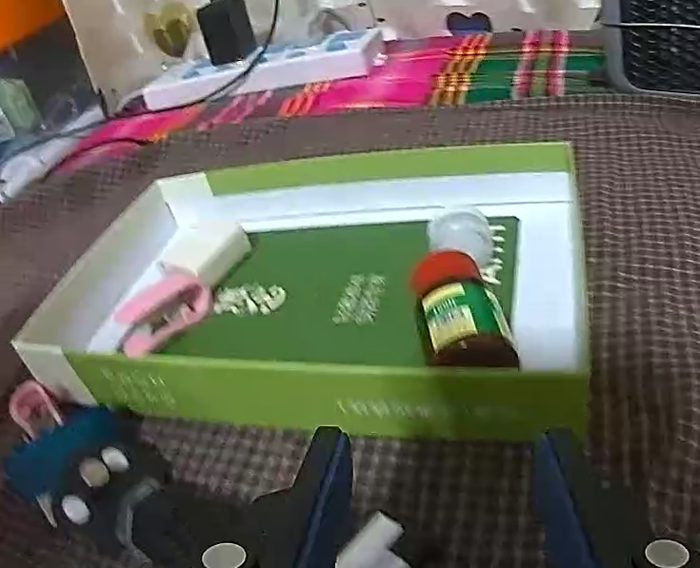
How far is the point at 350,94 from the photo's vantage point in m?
0.47

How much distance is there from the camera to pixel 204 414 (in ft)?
0.72

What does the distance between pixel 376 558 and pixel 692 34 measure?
351mm

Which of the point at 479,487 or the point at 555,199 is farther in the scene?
the point at 555,199

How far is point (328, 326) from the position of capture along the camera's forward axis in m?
0.25

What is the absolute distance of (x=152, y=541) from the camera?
0.17 m

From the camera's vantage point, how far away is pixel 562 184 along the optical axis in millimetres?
270

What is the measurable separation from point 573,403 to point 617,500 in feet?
0.27

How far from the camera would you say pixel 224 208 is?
1.114ft

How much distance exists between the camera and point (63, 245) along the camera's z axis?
1.276 feet

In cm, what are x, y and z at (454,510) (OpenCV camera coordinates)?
(3.1, 7.1, 17.2)

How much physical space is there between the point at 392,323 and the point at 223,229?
11.2 centimetres

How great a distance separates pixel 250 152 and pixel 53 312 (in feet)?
0.66

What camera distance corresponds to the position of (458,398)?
0.573 ft

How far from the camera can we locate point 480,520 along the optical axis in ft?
0.55

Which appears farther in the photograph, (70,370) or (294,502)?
(70,370)

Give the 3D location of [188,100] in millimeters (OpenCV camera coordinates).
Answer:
(-171, -187, 569)

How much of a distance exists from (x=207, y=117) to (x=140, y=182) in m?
0.13

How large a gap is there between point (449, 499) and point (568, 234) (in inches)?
5.58

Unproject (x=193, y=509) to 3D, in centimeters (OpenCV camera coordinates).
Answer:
(-5.2, 7.1, 17.4)

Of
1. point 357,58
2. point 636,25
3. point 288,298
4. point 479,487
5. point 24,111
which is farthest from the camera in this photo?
point 24,111

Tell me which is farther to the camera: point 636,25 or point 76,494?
point 636,25

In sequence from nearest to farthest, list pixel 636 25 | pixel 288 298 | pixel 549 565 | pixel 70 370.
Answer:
pixel 549 565, pixel 70 370, pixel 288 298, pixel 636 25
